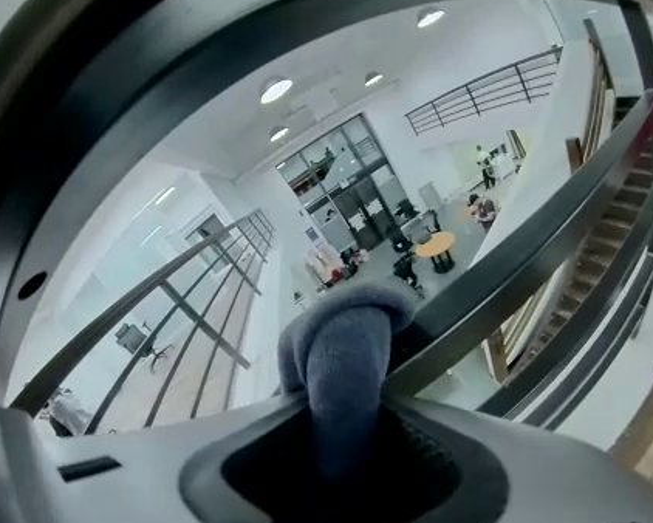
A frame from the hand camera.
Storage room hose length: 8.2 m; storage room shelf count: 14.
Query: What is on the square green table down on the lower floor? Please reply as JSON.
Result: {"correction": "The table on the lower floor is round with a tan, wood-coloured top, not square and green.", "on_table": "nothing that can be made out clearly"}
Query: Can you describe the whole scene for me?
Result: This is a wide, fisheye view from an upper level into a bright, white-walled indoor space with round ceiling lights. Dark railings run along the walkways, a staircase goes down on the right, and a seating area with a table and chairs lies below. A soft-looking grey-blue object is close to the camera at the bottom, and a couple of people can be seen in the distance.
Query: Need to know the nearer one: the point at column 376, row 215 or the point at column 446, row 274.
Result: point at column 446, row 274
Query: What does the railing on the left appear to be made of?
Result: It appears to be made of dark-painted metal.
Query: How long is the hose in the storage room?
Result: 8.2 m
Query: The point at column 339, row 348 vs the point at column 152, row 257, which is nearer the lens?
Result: point at column 339, row 348
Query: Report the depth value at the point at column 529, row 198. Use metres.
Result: 1.93
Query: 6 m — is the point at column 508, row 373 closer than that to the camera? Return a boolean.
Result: true
